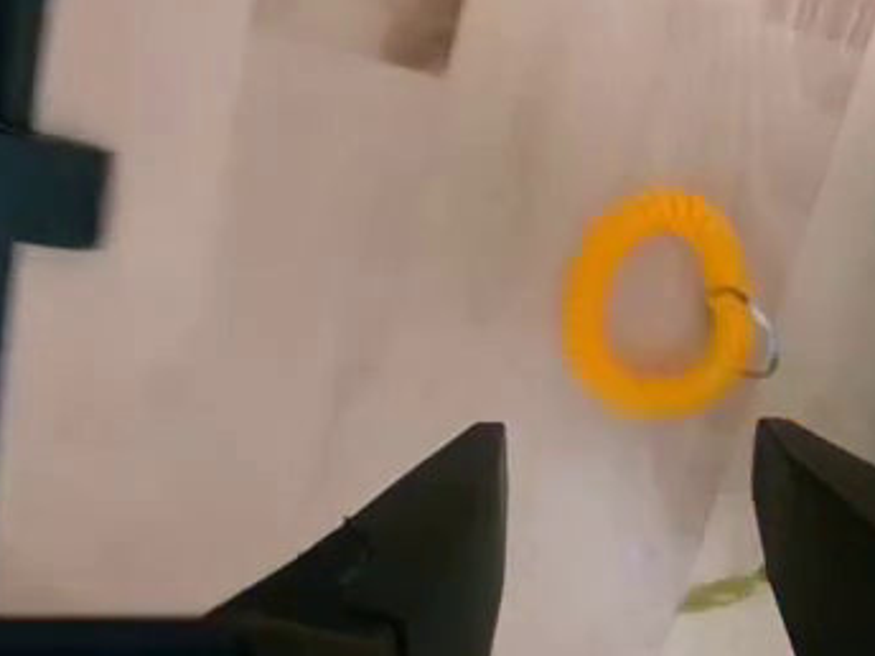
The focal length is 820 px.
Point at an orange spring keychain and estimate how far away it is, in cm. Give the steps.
Position in the image: (657, 214)
Edge pixels: (617, 209), (695, 410)
Apparent size = √((695 − 617)² + (410 − 209)²) = 216 px
Real size ≈ 5.6 cm
Depth = focal length × real size ÷ apparent size = 820 × 5.6 ÷ 216 = 21.3 cm
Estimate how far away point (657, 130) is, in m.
0.20
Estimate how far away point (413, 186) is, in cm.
20.3
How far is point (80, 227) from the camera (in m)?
0.20
